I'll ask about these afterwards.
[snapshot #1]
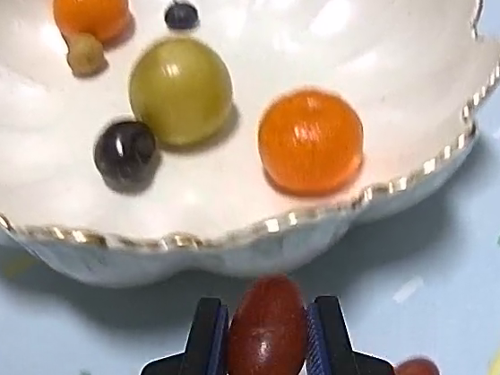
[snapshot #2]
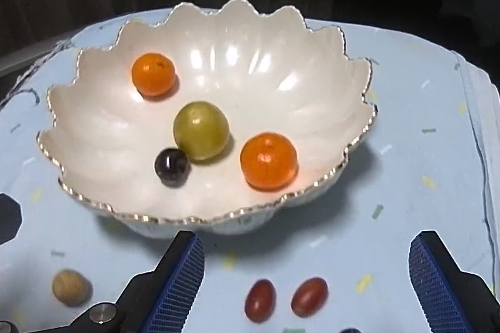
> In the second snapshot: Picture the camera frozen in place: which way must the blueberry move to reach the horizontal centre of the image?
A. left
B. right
B. right
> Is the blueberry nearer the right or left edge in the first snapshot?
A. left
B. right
A. left
